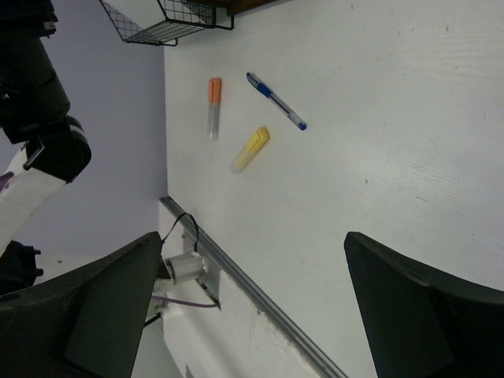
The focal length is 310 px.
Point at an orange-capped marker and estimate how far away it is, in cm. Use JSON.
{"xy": [216, 83], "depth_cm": 56.0}
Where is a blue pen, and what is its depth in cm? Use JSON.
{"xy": [260, 86], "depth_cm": 46.1}
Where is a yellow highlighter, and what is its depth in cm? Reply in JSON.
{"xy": [256, 142], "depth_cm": 47.7}
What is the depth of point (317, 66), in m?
0.374
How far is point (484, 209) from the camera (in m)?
0.253
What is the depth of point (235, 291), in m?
0.641
